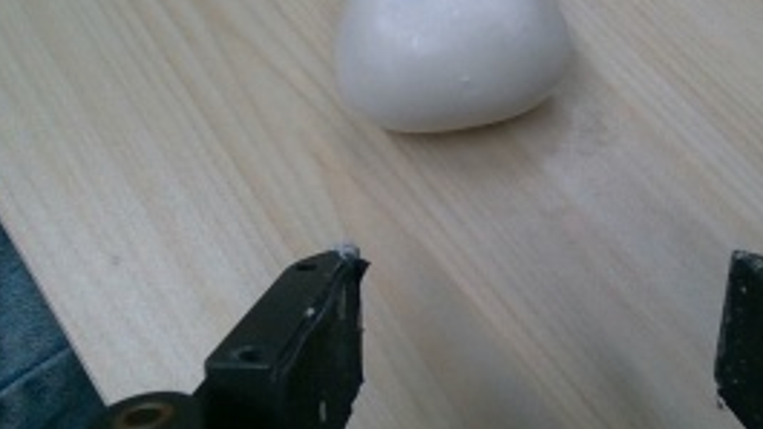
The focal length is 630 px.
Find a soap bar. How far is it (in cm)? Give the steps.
Position in the image: (447, 10)
Opposite edges: (341, 15), (562, 15)
Size in pixels = 562 − 341 = 221 px
Real size ≈ 4.7 cm
Distance = focal length × real size ÷ size in pixels = 630 × 4.7 ÷ 221 = 13.4 cm
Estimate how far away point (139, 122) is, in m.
0.155
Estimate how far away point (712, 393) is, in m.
0.131
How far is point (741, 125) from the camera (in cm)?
15.1
